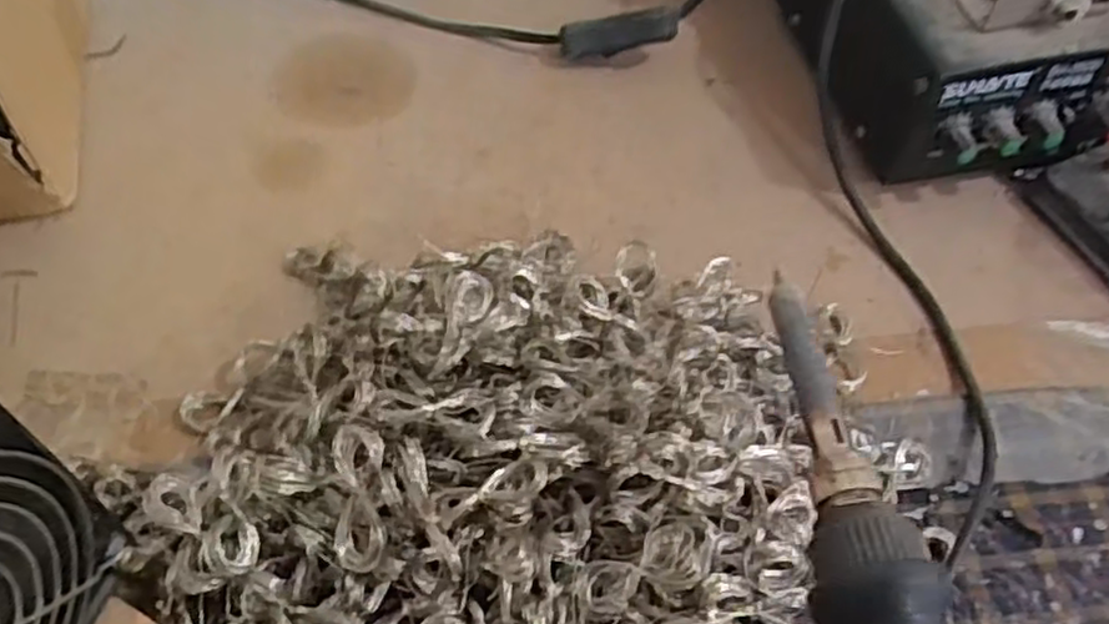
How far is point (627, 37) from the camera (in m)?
0.45
